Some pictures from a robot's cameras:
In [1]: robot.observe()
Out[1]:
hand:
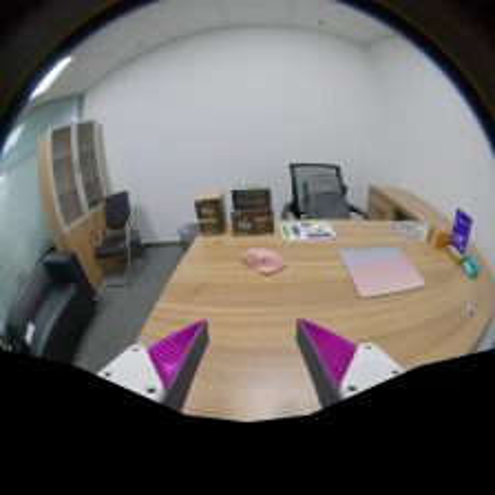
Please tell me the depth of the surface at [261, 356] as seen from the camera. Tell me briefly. Roughly 309 mm.
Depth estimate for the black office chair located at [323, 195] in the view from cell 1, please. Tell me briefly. Approximately 1268 mm.
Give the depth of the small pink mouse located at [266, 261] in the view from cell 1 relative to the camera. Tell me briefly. Close to 532 mm.
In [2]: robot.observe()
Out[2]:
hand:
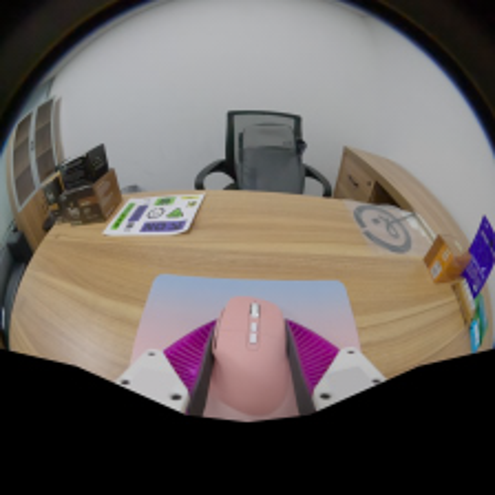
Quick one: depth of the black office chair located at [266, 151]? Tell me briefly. Maybe 870 mm.
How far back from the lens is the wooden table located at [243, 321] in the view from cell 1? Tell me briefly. 385 mm or so.
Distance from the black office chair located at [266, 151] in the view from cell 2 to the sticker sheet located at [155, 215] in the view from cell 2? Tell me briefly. Roughly 711 mm.
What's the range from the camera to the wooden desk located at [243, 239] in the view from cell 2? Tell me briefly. Roughly 309 mm.
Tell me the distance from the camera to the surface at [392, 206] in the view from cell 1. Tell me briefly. Around 1047 mm.
